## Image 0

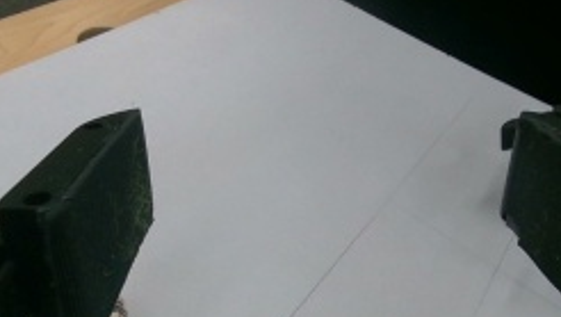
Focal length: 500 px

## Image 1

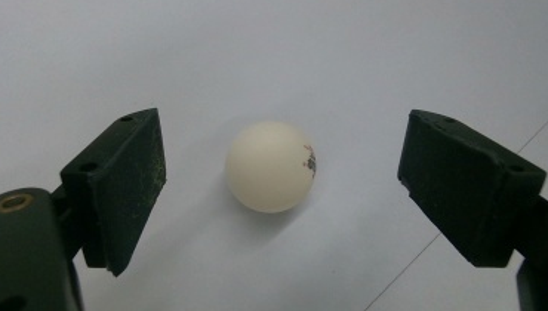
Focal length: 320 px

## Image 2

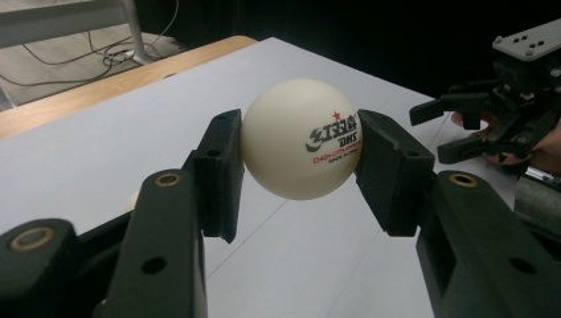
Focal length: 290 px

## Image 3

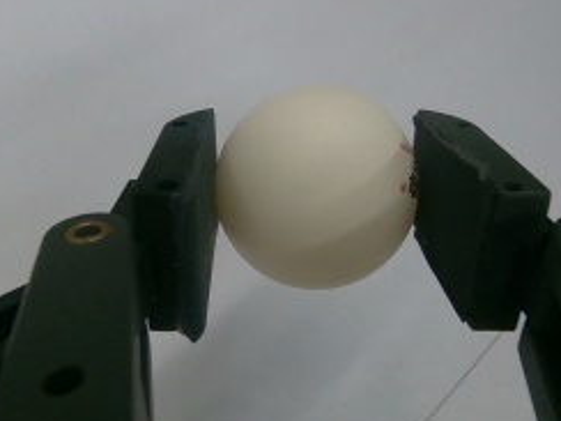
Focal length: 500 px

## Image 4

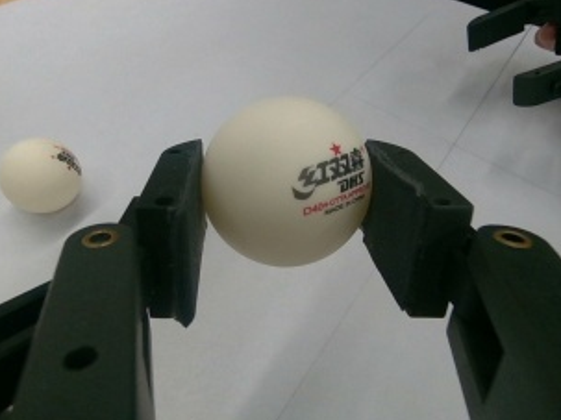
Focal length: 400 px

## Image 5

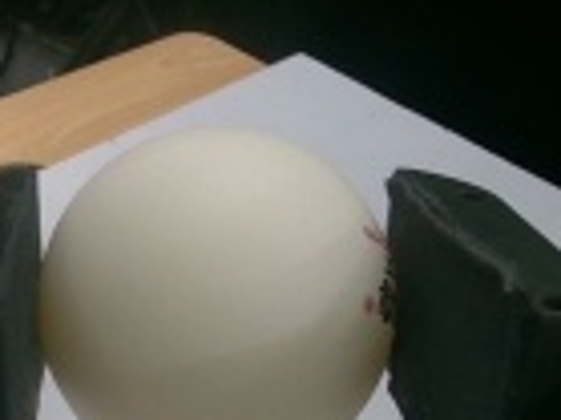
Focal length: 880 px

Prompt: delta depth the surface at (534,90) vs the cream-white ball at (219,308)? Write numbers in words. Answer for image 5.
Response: one hundred twenty centimetres

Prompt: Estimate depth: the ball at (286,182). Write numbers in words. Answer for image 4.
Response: ten centimetres

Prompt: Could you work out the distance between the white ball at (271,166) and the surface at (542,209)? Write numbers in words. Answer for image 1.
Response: eight centimetres

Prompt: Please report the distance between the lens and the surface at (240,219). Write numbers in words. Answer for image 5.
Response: ten centimetres

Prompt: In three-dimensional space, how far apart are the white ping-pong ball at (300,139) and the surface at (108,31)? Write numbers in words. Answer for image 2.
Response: two hundred seventy-seven centimetres

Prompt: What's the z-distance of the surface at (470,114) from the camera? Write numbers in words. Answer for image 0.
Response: forty-nine centimetres

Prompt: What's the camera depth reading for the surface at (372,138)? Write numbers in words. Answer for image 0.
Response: forty-three centimetres

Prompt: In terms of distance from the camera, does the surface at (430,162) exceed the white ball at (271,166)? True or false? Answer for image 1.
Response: false

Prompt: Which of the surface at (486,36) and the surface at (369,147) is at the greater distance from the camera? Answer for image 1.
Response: the surface at (486,36)

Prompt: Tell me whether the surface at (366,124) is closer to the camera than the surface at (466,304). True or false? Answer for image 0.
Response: false

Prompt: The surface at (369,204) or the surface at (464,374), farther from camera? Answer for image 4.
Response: the surface at (369,204)

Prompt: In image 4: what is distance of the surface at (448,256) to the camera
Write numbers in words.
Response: nine centimetres

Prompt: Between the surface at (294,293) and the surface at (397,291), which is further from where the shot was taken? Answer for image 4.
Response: the surface at (294,293)

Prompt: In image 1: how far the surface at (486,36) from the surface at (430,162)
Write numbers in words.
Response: twenty-one centimetres

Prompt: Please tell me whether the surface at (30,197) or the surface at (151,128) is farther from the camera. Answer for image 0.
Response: the surface at (151,128)

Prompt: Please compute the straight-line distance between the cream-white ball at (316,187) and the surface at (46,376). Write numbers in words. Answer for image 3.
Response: six centimetres

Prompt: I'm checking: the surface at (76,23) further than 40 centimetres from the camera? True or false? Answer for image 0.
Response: true

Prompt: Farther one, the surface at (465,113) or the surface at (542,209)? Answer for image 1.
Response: the surface at (465,113)

